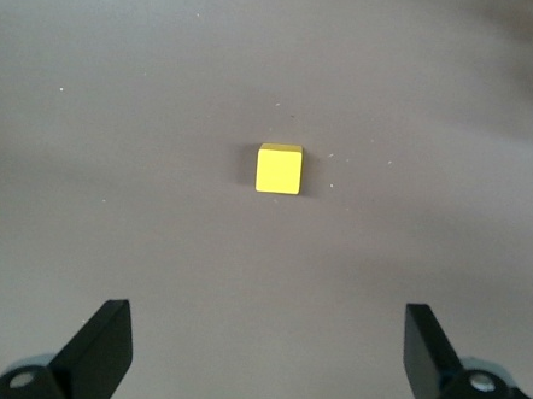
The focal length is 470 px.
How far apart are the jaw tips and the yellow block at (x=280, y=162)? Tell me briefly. 36.7 cm away.
